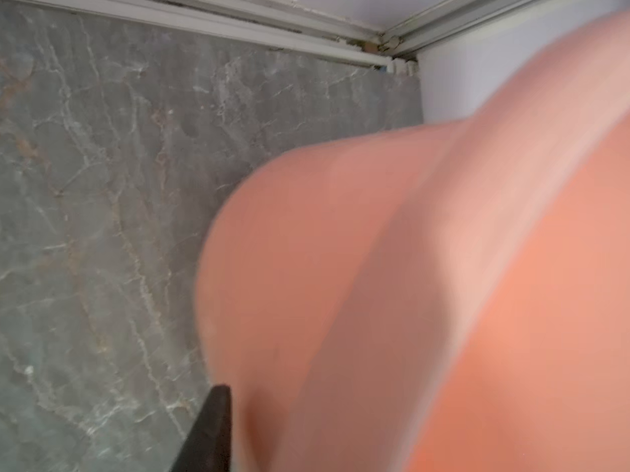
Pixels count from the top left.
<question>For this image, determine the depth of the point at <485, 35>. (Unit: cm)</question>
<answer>41.0 cm</answer>
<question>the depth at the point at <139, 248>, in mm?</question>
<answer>188 mm</answer>
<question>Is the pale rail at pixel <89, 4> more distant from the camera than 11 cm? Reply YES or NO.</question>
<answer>YES</answer>
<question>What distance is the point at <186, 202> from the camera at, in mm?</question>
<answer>210 mm</answer>
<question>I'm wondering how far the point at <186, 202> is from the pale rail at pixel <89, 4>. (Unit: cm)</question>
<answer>11.9 cm</answer>
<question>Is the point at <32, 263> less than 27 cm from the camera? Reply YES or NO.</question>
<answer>YES</answer>
